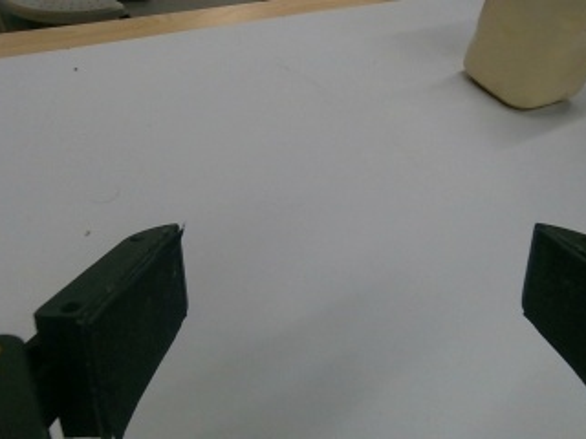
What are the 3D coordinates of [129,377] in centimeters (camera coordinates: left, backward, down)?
(2.9, -7.2, 2.9)

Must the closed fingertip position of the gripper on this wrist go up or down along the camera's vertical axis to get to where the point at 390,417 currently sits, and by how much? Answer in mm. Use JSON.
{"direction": "down", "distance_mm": 70}

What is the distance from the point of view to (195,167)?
0.241m

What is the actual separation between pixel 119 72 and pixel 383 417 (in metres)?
0.299

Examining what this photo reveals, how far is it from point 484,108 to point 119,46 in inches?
11.98

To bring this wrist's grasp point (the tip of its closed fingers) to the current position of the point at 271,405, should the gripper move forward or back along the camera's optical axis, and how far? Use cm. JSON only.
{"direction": "forward", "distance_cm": 4.0}

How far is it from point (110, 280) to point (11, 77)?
30.2 centimetres

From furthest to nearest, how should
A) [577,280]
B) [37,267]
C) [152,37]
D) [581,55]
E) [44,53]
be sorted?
[152,37] → [44,53] → [581,55] → [37,267] → [577,280]

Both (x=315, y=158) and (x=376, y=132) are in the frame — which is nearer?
(x=315, y=158)

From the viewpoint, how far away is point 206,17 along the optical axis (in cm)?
42.6

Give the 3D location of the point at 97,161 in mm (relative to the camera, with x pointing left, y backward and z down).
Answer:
(115, -239, -34)

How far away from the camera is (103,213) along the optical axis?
0.212 metres

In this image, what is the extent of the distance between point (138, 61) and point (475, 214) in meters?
0.279

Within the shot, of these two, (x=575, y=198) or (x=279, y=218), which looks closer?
(x=279, y=218)

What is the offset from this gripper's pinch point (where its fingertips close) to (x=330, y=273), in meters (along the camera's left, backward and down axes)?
(-0.003, -0.083, 0.020)

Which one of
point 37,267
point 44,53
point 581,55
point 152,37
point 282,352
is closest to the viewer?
point 282,352

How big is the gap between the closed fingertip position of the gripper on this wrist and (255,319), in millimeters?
81

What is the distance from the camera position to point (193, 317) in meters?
0.176

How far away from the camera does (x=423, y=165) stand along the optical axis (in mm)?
256

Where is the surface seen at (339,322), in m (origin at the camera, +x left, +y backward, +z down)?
(-0.021, -0.178, 0.047)

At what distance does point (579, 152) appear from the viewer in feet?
0.915

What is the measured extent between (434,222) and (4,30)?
1809mm

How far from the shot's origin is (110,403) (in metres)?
0.066

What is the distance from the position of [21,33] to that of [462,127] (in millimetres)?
406

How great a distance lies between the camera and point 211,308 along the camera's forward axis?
0.587 feet

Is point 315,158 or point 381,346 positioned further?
point 315,158

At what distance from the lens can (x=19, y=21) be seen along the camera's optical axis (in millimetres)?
1554
